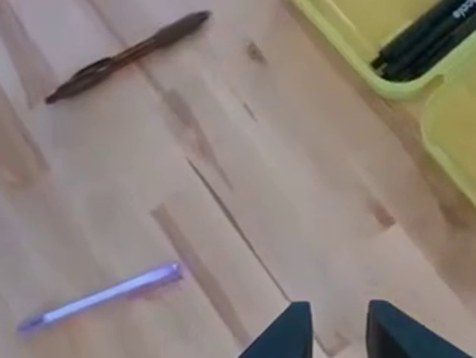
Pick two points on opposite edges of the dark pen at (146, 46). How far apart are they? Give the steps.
Physical span ≈ 13.8 cm
Edges: (47, 98), (209, 15)
Apparent span = √((209 - 47)² + (98 - 15)²) = 182 px
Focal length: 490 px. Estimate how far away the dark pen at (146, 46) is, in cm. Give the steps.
Distance from the camera = focal length × physical span / apparent span = 490 × 13.8 / 182 = 37.2 cm
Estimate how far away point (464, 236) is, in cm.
30.5
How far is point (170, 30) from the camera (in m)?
0.354
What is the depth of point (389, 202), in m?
0.316
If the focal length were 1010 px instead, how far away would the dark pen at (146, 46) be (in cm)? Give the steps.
Distance from the camera = focal length × physical span / apparent span = 1010 × 13.8 / 182 = 76.6 cm
